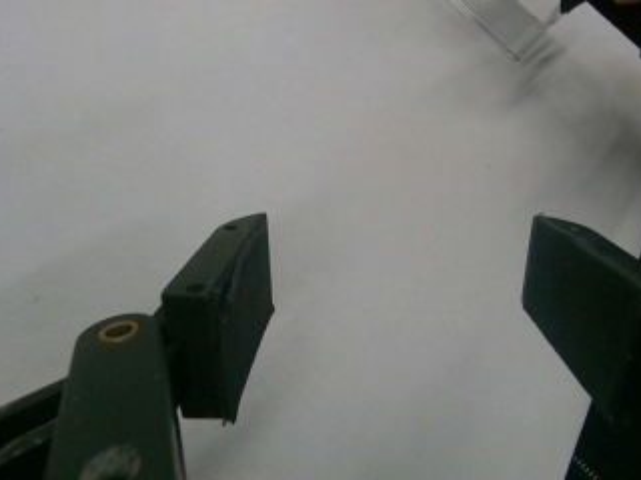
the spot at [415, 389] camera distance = 17.2 centimeters.
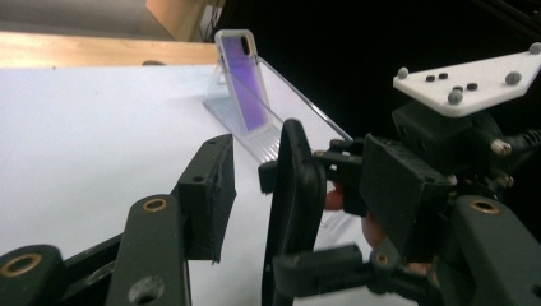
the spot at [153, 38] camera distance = 172.7 centimeters.
